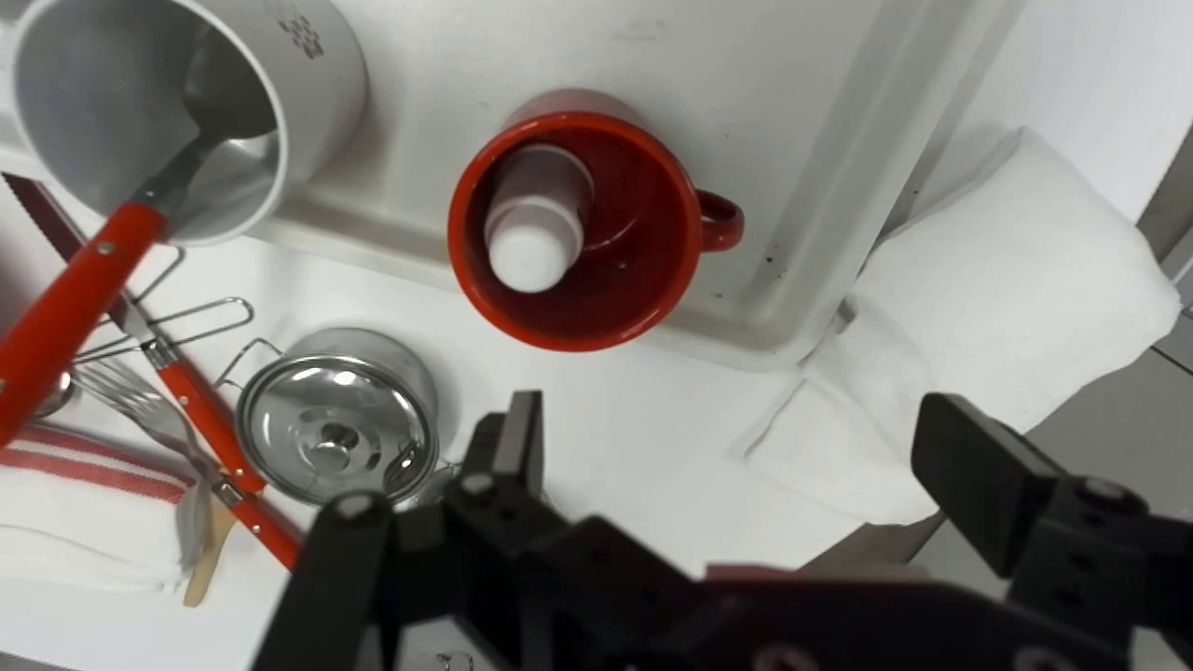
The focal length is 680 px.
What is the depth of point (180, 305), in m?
0.34
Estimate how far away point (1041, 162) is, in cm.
30.6
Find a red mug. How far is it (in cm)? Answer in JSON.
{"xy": [660, 222], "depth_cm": 28.3}
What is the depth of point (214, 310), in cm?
34.3
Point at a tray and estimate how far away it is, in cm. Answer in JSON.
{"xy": [788, 91], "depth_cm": 29.8}
